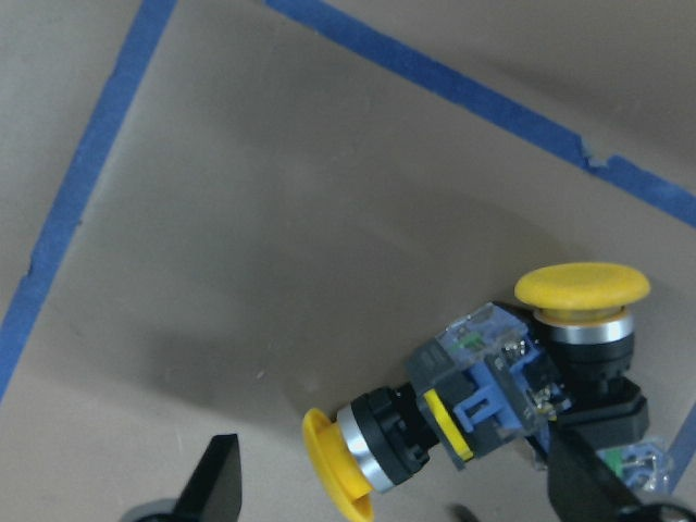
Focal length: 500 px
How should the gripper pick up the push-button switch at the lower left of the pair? Grip it gently across its dark body, avoiding pressing the button head or knocking the other switch beside it.
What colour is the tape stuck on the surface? Blue
Going by depth from the camera, is the surface at (454, 201) the nearer one relative to the tipped yellow button at pixel (434, 418)? True or false? false
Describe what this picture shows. Two push-button switches with yellow mushroom-shaped heads lie close together on a plain surface marked with strips of tape, with dark gripper fingers at the bottom edge.
